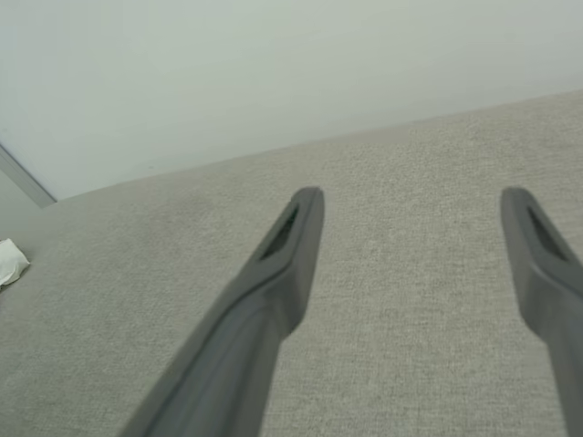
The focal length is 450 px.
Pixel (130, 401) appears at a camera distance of 33 centimetres.
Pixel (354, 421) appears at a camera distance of 24 centimetres.
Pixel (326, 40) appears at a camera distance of 59 centimetres.
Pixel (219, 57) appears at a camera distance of 67 centimetres.
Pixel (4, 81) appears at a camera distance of 85 centimetres.
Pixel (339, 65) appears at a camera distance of 60 centimetres.
